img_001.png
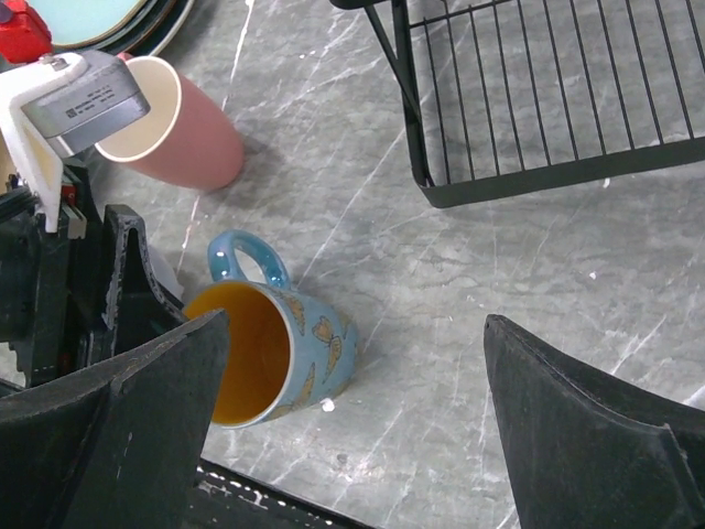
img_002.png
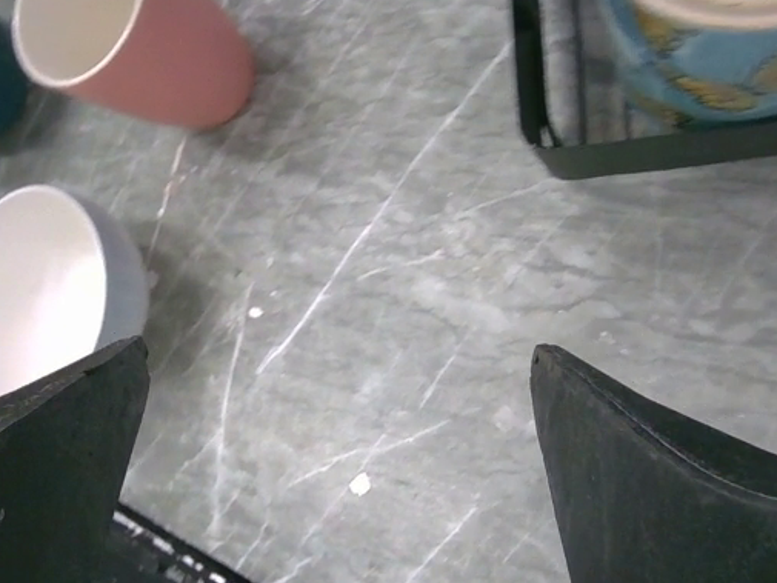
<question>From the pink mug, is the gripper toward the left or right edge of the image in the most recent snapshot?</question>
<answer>right</answer>
